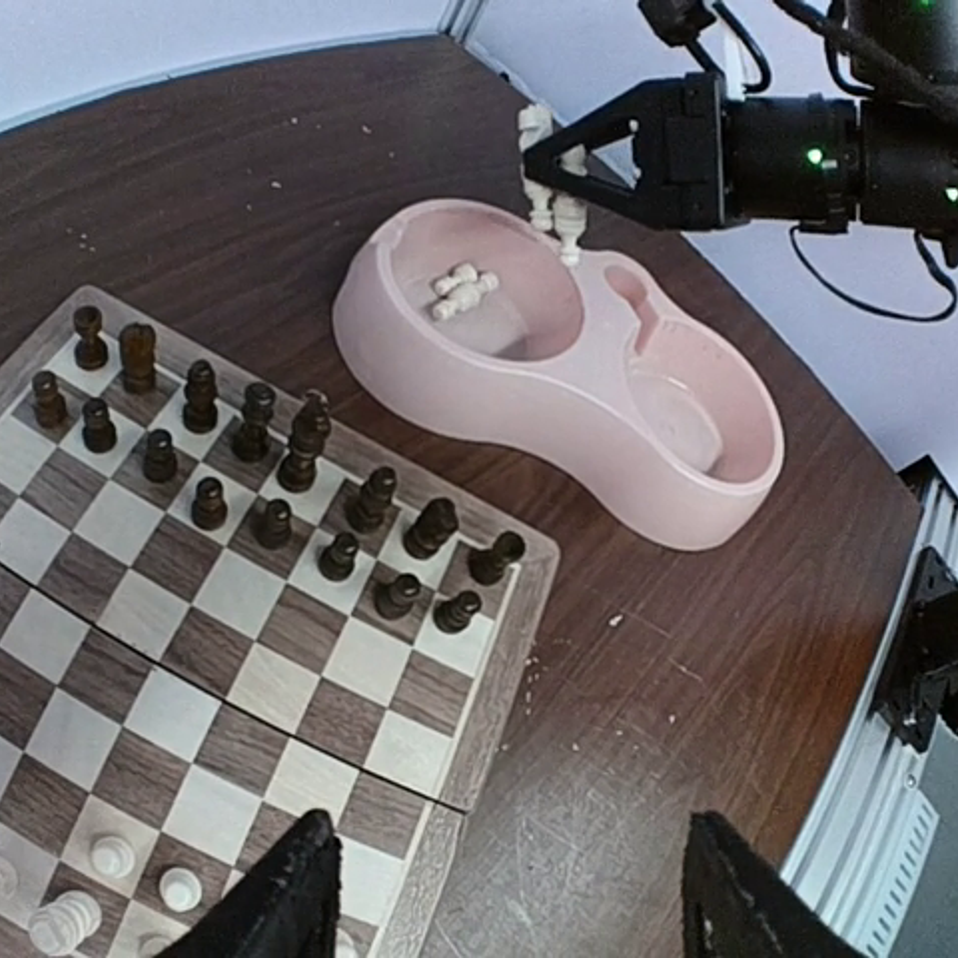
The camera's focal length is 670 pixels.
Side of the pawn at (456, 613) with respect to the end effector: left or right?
Left.
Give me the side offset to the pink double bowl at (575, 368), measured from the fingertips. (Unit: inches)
Right: 1.3 inches.
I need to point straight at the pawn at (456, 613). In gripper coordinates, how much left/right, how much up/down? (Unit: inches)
Left: 1.0 inches, then down: 2.8 inches.
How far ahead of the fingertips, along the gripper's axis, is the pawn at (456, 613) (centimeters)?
Around 17.2 centimeters.
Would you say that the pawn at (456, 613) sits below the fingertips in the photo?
No.
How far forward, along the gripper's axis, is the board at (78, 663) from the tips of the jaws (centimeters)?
Around 11.0 centimeters.
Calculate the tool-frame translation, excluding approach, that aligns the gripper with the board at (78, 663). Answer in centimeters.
Left: 16.9 centimeters, then down: 6.2 centimeters.
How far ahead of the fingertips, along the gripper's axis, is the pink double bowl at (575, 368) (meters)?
Around 0.301 meters.
